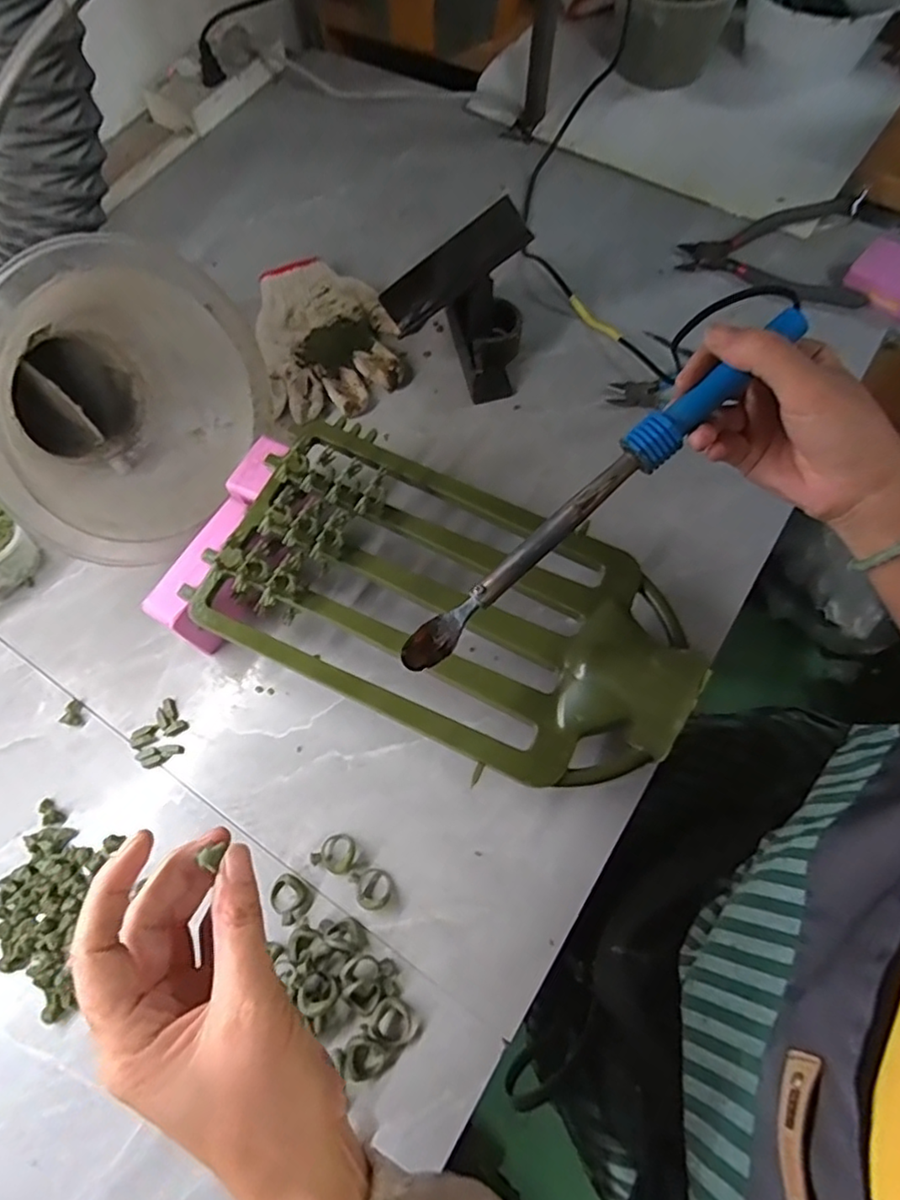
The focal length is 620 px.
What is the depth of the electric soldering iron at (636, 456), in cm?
35.3
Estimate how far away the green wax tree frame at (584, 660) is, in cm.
42.8
